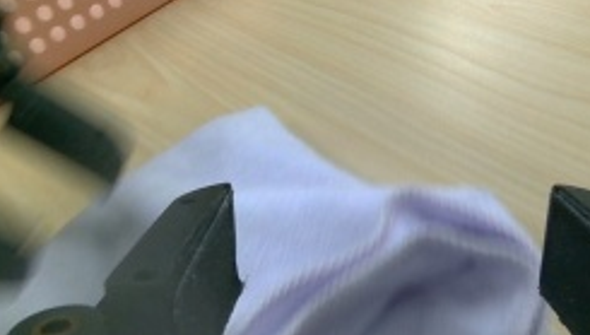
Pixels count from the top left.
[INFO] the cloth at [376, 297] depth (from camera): 188 millimetres
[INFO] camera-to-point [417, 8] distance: 328 millimetres
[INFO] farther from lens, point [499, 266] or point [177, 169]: point [177, 169]
